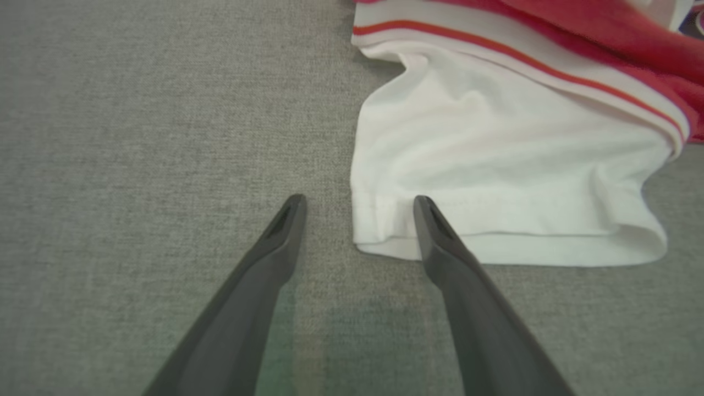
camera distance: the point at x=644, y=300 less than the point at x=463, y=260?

no

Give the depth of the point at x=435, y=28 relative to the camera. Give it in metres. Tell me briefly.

Approximately 0.115 metres.

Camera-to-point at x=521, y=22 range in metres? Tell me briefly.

It's about 0.110 metres away.

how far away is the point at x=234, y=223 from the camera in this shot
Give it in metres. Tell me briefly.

Close to 0.098 metres.

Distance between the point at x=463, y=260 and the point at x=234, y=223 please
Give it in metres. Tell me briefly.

About 0.078 metres.

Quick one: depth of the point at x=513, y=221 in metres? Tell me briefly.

It's roughly 0.103 metres from the lens.

